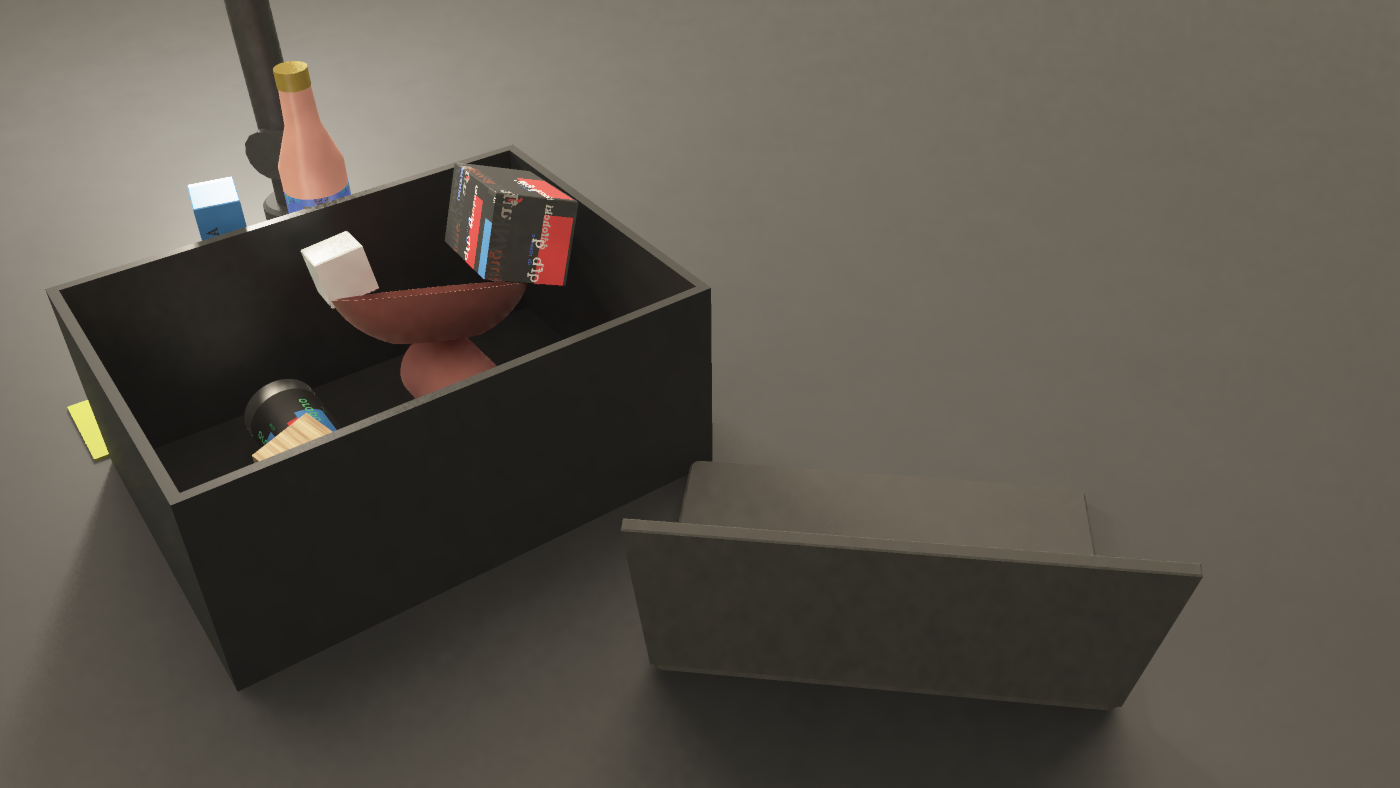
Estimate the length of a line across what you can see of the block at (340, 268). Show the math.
True size ≈ 4.5 cm
Endpoints: (313, 280), (366, 258)
Size in the image = sqrt((366 - 313)^2 + (280 - 258)^2) = 57 px
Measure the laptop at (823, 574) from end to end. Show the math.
True size ≈ 31.2 cm
Endpoints: (627, 557), (1183, 607)
Size in the image = sqrt((1183 - 627)^2 + (607 - 557)^2) = 558 px
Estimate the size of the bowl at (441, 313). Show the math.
True size ≈ 12.3 cm
Endpoints: (351, 323), (515, 305)
Size in the image = sqrt((515 - 351)^2 + (323 - 305)^2) = 165 px
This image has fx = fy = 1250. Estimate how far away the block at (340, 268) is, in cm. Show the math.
Distance from the camera = focal length * true size / size in the image = 1250 * 4.5 / 57 = 98.7 cm
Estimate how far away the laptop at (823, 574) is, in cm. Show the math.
Distance from the camera = focal length * true size / size in the image = 1250 * 31.2 / 558 = 69.9 cm
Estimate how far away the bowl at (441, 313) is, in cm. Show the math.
Distance from the camera = focal length * true size / size in the image = 1250 * 12.3 / 165 = 93.2 cm
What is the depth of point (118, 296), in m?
0.97
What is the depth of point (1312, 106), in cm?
156.6
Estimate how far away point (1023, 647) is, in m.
0.76
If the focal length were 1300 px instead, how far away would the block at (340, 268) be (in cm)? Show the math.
Distance from the camera = focal length * true size / size in the image = 1300 * 4.5 / 57 = 102.6 cm
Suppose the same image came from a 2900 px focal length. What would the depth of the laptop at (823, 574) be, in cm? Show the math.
Distance from the camera = focal length * true size / size in the image = 2900 * 31.2 / 558 = 162.2 cm
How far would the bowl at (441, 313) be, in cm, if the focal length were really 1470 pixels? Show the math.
Distance from the camera = focal length * true size / size in the image = 1470 * 12.3 / 165 = 109.6 cm
